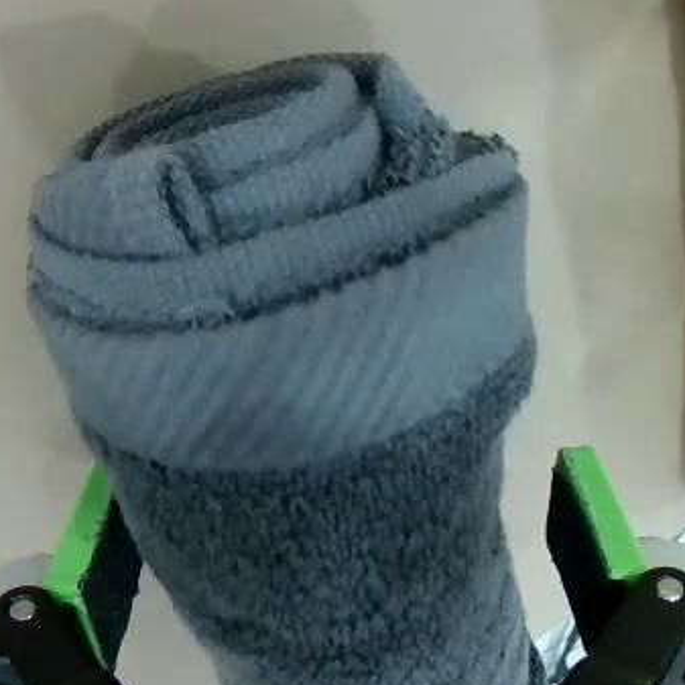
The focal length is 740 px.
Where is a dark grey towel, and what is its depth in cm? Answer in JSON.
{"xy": [297, 381], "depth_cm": 9.0}
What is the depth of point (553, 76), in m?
0.182
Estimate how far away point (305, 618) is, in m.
0.104
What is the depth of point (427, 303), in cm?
9.4
